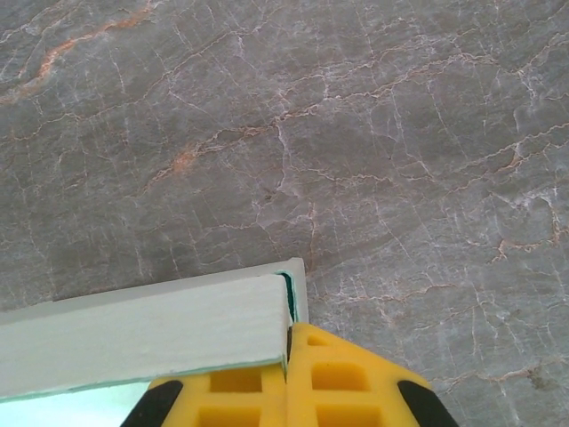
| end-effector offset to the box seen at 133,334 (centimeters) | left by 3.9, up by 0.7, back by 0.4 |
